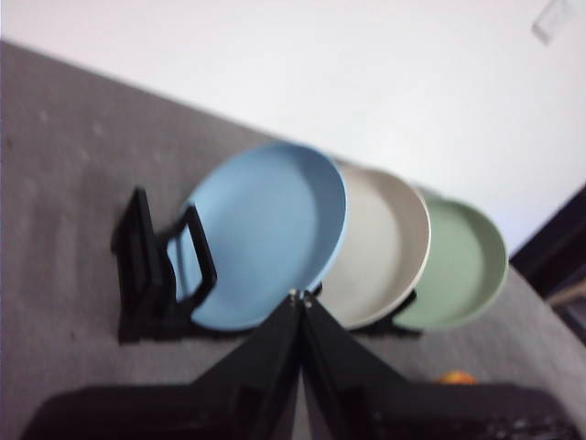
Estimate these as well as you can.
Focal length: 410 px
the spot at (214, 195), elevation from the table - 3 inches
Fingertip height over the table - 9 inches
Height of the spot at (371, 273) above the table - 4 inches
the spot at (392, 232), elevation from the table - 5 inches
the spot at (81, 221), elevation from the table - 0 inches
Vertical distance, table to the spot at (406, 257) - 5 inches
